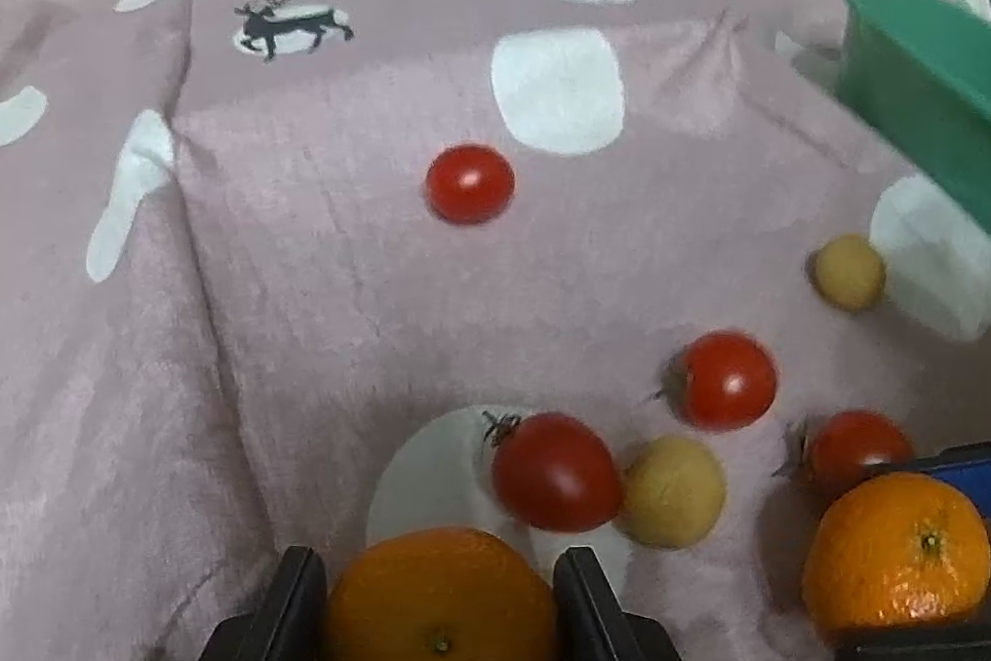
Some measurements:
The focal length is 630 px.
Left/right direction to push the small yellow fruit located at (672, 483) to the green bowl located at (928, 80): right.
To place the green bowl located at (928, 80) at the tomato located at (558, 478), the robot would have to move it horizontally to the left in the image.
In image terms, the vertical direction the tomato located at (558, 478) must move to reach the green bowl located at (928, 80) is up.
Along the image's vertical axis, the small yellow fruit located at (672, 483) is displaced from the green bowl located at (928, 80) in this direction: down.
